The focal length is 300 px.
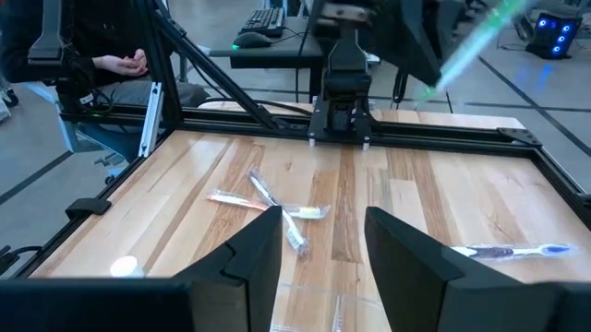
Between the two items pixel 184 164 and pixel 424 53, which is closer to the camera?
pixel 424 53

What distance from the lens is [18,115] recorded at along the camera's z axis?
2539mm

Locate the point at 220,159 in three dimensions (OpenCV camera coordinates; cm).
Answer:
(-14.2, -1.5, 56.6)

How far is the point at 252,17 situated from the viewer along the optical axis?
1.21 m

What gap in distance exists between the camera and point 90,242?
1.326ft

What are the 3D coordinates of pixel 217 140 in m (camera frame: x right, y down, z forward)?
(-0.162, -0.054, 0.620)

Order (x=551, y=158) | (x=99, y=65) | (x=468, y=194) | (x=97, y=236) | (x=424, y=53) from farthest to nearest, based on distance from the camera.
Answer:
(x=99, y=65) → (x=551, y=158) → (x=468, y=194) → (x=97, y=236) → (x=424, y=53)

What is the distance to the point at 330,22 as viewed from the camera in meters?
0.27

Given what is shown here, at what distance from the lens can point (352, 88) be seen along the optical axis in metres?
0.54

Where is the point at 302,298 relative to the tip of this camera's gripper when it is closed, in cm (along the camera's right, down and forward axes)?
(-0.3, 13.1, 23.1)

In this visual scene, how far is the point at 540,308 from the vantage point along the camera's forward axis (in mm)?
38

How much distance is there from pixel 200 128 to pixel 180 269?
35.5 cm

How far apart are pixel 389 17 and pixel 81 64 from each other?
2.226ft

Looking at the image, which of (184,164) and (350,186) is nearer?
(350,186)

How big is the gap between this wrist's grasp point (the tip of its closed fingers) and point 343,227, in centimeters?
33.0

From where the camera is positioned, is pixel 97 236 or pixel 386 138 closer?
pixel 97 236

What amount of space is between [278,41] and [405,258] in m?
1.03

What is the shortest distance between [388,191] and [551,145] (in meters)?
2.44

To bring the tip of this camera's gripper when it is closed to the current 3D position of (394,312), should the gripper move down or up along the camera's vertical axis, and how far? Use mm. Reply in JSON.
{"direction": "down", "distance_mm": 21}

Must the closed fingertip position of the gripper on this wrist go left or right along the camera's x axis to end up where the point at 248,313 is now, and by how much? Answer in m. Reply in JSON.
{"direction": "left", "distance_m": 0.020}

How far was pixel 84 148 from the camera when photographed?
1.33 meters

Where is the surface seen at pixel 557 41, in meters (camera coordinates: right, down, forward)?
(3.236, -1.547, 3.686)

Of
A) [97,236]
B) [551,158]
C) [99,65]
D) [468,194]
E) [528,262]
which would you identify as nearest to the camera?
[528,262]

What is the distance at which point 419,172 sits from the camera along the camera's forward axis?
1.742ft

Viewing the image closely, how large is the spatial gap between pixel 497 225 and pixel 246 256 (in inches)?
18.67

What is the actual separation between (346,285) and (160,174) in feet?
1.21

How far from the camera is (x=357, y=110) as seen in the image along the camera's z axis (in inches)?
23.85
